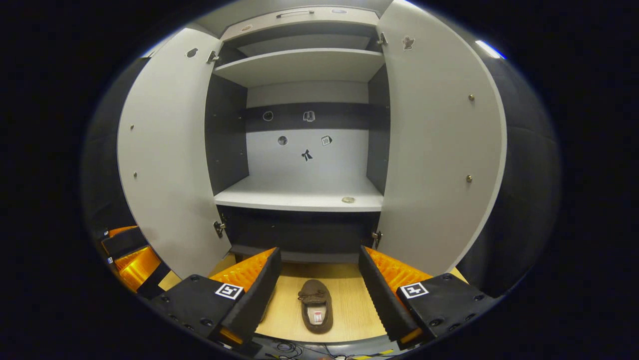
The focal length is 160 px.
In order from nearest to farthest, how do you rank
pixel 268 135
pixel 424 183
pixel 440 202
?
pixel 440 202 < pixel 424 183 < pixel 268 135

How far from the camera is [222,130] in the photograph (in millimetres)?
427

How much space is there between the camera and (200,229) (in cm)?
30.6

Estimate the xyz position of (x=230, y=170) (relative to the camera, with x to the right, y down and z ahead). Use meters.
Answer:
(-0.318, -0.052, 0.500)

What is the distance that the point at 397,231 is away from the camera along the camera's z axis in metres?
0.281

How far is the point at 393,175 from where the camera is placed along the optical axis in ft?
1.050

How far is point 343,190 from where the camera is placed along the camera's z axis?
465 mm

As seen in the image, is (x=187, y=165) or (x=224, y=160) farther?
(x=224, y=160)

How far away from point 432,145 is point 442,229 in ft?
0.432

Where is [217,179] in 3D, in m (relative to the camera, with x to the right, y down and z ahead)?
(-0.318, -0.014, 0.417)

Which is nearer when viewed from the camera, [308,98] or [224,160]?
[224,160]

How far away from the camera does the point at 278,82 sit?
505 millimetres

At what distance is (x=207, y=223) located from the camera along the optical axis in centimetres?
33.8

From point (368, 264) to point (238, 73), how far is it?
0.621 meters

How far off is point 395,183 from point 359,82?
0.500 m

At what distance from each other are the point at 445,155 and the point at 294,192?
1.265ft

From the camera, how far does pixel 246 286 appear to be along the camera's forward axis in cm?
7.2

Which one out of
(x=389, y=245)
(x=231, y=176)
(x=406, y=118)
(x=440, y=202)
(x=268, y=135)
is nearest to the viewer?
(x=440, y=202)

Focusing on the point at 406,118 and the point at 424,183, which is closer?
the point at 424,183

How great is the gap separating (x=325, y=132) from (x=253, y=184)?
0.346 metres

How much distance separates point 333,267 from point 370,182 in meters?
0.371

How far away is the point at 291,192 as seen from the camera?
452 millimetres

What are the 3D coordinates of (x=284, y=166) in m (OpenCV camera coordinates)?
(-0.146, -0.082, 0.641)
